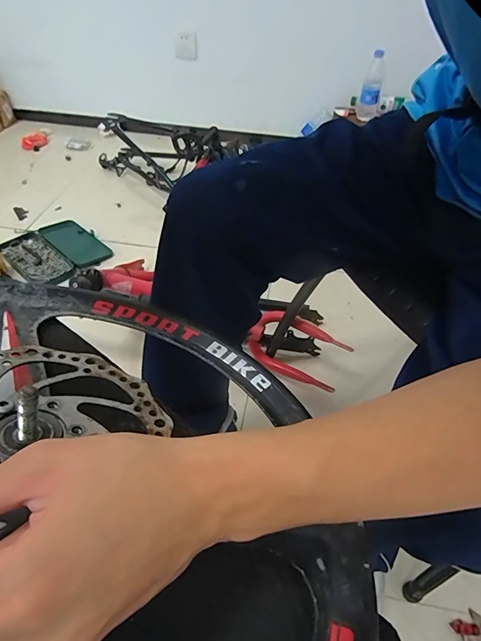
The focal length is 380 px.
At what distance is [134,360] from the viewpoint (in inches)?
38.08

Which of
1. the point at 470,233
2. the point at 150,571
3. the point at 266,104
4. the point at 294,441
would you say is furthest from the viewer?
the point at 266,104

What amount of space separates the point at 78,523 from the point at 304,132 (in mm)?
1709

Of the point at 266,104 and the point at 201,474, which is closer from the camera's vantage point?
the point at 201,474

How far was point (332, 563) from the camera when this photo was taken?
221 mm

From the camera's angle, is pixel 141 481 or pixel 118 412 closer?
pixel 141 481

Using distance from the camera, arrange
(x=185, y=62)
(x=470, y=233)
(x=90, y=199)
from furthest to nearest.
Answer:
(x=185, y=62) > (x=90, y=199) > (x=470, y=233)

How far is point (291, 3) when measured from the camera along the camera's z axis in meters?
1.50

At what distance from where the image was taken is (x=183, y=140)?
1.19 m

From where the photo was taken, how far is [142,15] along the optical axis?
55.55 inches

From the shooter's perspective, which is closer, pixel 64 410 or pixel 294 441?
pixel 294 441

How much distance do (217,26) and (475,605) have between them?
6.121 ft

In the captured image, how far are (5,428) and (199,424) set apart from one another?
437 mm

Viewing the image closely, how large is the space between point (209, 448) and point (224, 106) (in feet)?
5.92

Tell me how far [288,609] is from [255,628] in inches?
0.82

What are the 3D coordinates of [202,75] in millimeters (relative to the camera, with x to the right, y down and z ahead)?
(-151, -983, 1588)

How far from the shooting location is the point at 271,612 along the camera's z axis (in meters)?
0.20

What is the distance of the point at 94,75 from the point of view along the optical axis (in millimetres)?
1563

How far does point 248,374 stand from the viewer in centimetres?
35.7

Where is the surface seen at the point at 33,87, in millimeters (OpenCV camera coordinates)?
(-863, -967, 1660)

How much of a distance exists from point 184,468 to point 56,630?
6.7cm

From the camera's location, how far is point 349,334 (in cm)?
96.5

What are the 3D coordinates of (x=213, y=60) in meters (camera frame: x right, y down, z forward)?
(-0.105, -1.026, 1.565)
